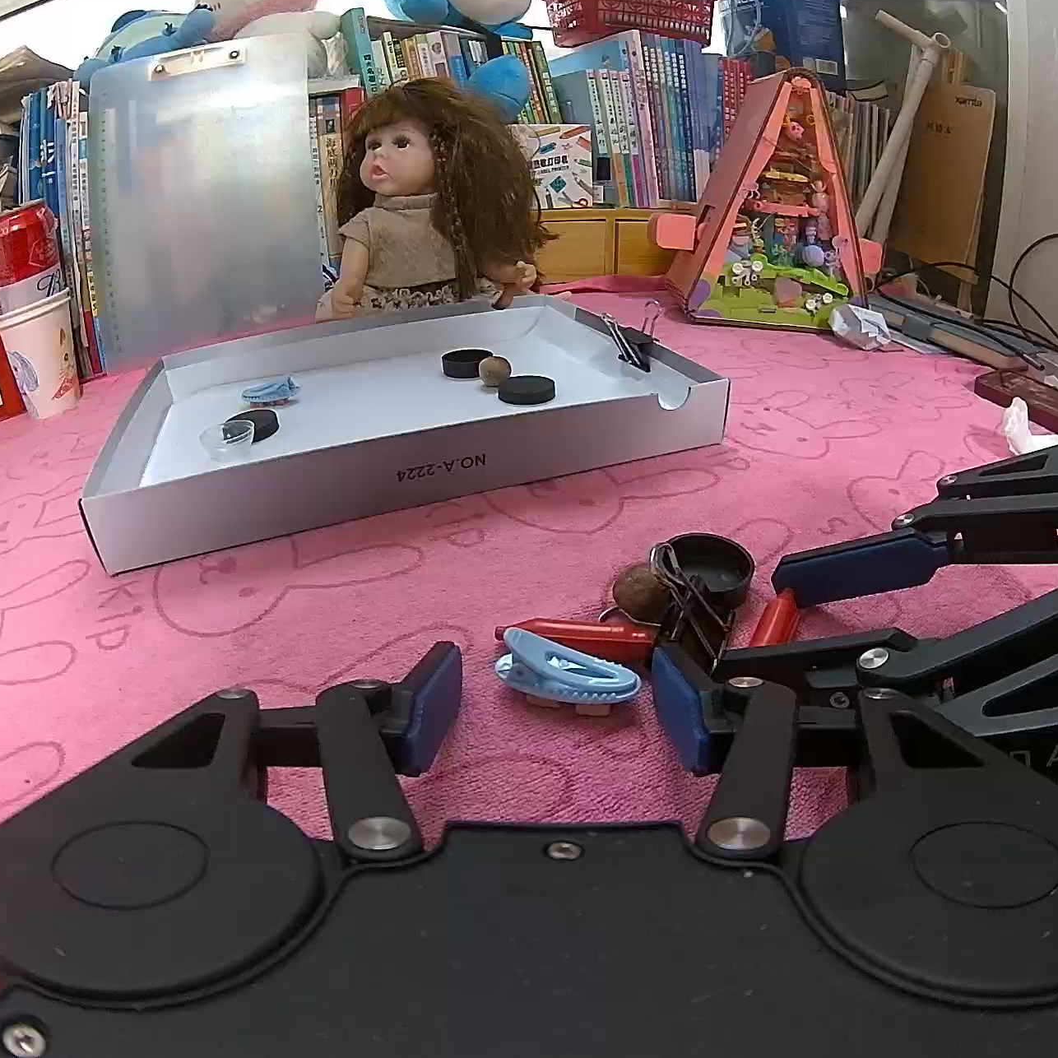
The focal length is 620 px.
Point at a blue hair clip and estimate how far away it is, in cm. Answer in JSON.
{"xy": [549, 673], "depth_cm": 15.9}
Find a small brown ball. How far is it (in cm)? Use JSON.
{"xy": [494, 368], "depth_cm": 36.5}
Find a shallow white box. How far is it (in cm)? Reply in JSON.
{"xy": [358, 447], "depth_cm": 22.6}
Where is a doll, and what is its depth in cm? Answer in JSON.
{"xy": [435, 191], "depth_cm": 45.8}
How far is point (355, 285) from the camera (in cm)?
45.5
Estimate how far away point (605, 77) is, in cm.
56.5
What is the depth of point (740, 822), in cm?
6.1
